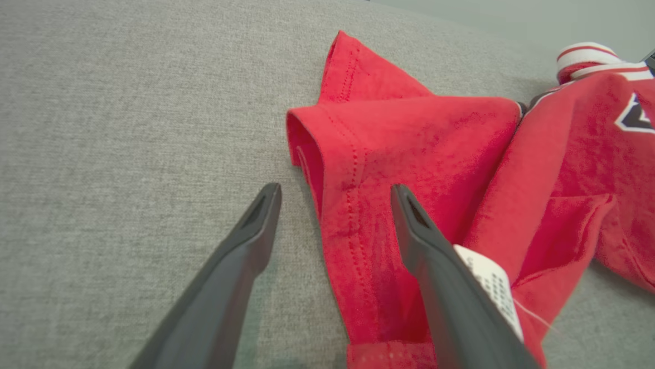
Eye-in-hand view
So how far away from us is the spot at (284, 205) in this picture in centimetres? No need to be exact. Its depth is about 13 cm.
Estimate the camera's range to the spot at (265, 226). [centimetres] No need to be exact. Roughly 9 cm.
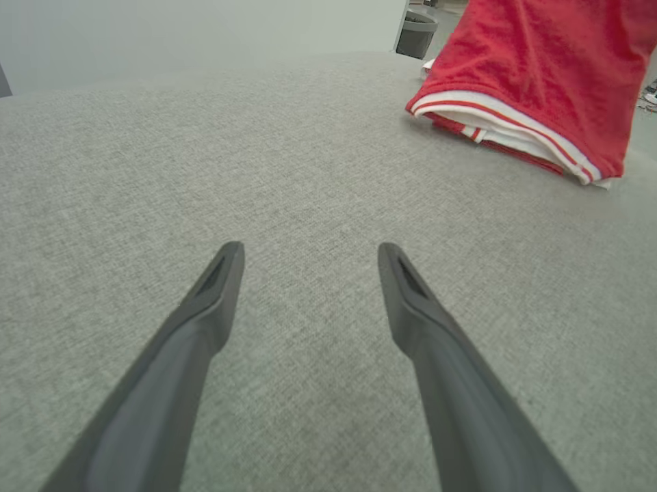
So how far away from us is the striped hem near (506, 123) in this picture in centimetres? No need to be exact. Its depth is about 25 cm.
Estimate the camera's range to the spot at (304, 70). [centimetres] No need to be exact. Roughly 33 cm.
